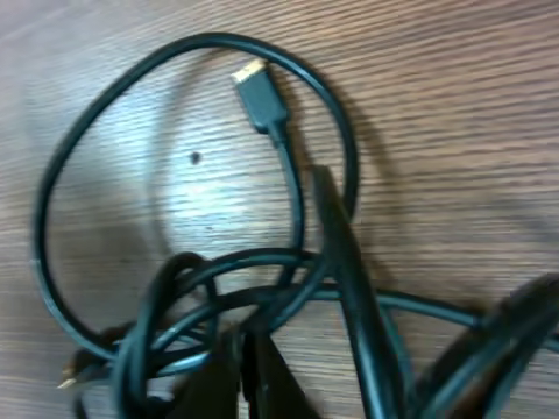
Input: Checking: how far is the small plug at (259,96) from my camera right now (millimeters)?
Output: 139mm, roughly.
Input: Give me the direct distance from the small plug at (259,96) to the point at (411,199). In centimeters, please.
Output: My estimate is 6.5cm.
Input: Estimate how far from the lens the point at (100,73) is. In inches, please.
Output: Roughly 6.7in.
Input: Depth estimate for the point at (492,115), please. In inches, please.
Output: Roughly 4.9in.
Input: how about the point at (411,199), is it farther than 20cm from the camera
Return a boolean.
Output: false
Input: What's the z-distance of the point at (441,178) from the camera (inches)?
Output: Depth: 5.1in.
